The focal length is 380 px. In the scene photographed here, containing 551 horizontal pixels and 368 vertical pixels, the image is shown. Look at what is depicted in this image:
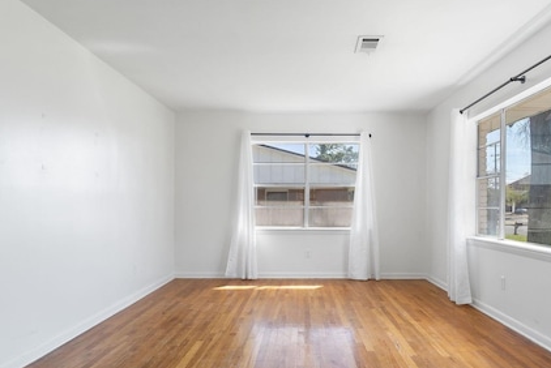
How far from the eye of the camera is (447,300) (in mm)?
4324

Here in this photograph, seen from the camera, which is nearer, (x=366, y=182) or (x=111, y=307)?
(x=111, y=307)

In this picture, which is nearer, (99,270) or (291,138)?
(99,270)

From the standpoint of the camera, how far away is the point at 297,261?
5.90 metres

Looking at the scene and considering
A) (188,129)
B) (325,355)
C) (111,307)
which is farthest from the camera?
(188,129)

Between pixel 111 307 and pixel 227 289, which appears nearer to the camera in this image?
pixel 111 307

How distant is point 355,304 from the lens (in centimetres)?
423

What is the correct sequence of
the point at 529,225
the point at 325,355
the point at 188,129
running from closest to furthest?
the point at 325,355 < the point at 529,225 < the point at 188,129

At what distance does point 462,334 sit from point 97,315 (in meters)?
3.42

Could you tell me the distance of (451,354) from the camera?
8.86ft

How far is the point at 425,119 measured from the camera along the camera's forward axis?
231 inches

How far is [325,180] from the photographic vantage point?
20.0 feet

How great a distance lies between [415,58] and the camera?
370 centimetres

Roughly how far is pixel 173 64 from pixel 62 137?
1339 millimetres

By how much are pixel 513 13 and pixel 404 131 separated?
3124 millimetres

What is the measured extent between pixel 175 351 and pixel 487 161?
149 inches

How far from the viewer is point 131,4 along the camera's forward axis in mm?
2904

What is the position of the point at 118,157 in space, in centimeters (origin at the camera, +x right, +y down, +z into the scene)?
(-170, -28, 429)

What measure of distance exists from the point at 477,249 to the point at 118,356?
3.71 m

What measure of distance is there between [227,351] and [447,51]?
3314 millimetres

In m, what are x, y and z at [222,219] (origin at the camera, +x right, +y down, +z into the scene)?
(-0.81, 0.58, 5.98)

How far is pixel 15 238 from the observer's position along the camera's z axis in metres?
2.71

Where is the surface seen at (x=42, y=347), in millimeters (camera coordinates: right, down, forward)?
(-1744, 1243, 2900)
